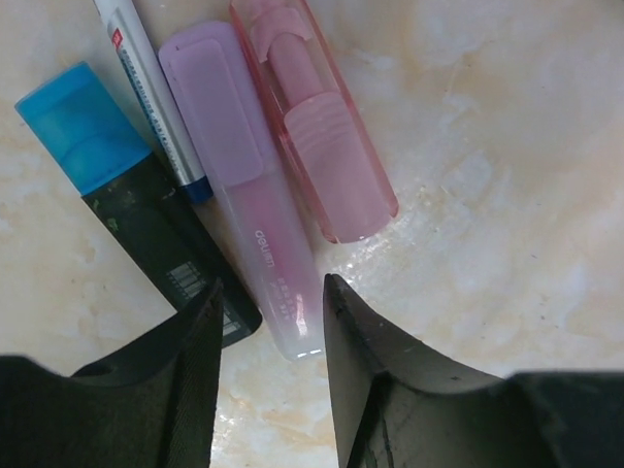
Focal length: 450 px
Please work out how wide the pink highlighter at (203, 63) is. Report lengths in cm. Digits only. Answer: 2.2
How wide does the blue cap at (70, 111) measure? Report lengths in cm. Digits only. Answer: 3.3
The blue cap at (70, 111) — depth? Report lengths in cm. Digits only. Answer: 12.8
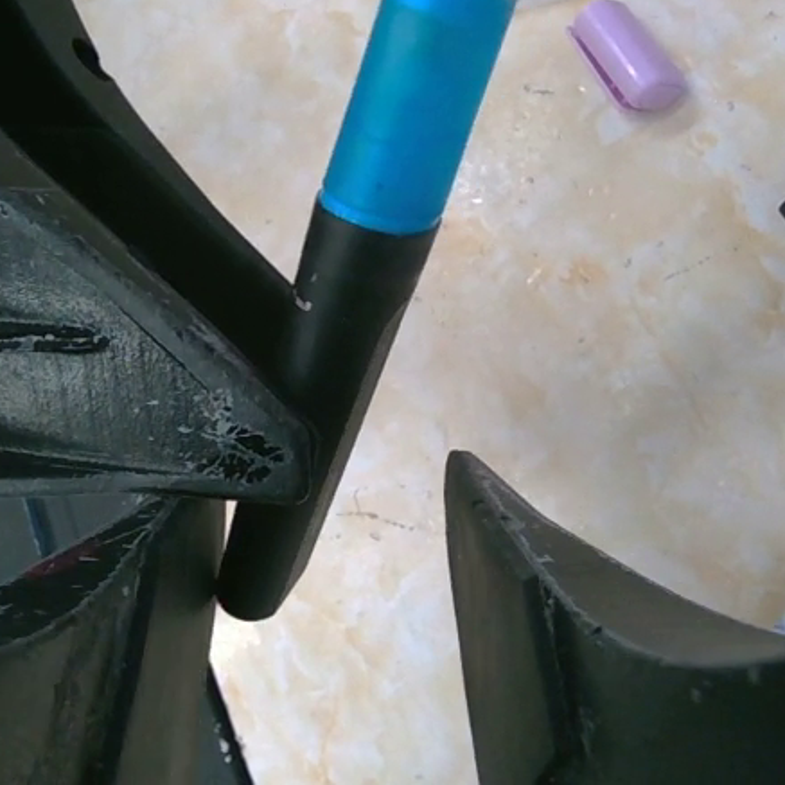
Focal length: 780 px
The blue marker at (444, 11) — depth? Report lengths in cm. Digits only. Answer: 9.1
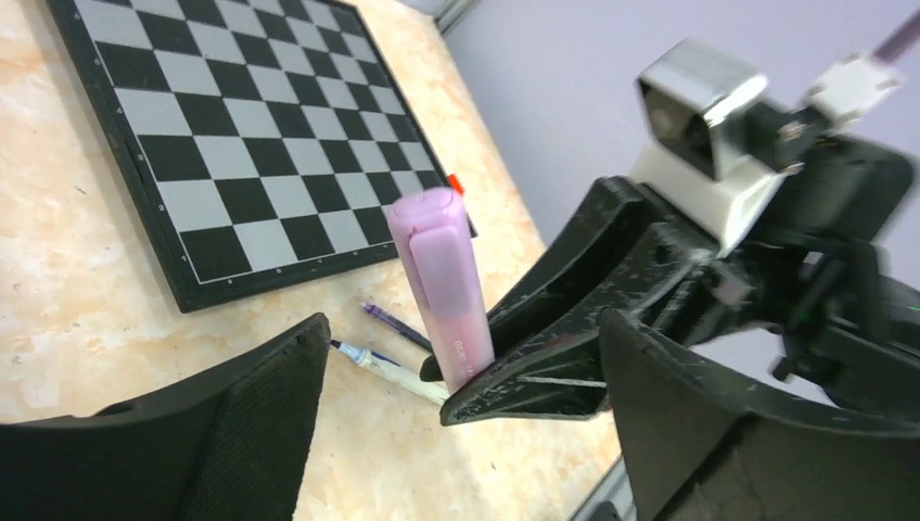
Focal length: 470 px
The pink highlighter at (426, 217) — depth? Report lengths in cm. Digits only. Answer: 13.6
